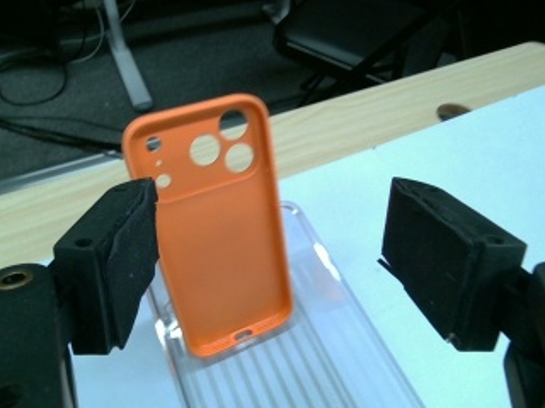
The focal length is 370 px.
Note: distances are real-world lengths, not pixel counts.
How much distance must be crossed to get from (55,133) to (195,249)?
4.037ft

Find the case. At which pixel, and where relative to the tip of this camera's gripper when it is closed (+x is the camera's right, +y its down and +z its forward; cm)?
(220, 247), offset (-3.3, 2.4, 10.4)

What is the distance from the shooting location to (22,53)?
4.626ft

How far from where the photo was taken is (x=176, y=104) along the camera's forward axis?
1343mm

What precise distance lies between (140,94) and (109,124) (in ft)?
0.533

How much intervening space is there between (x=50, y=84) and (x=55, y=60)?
151 millimetres

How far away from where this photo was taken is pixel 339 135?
0.408 metres

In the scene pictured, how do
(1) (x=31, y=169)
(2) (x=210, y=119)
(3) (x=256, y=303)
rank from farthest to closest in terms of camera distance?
(1) (x=31, y=169) > (3) (x=256, y=303) > (2) (x=210, y=119)

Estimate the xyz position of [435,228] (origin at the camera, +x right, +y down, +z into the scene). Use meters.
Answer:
(0.036, 0.006, 0.086)

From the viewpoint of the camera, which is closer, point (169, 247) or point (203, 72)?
point (169, 247)

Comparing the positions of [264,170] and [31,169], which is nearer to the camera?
[264,170]

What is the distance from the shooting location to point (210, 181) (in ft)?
0.655

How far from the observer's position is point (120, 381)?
0.735 ft

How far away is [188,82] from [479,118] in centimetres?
121.9

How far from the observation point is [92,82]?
136.9 cm

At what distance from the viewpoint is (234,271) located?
0.225m

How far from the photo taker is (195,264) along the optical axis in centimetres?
21.3

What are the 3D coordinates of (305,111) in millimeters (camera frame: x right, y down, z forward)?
(37, -106, 426)
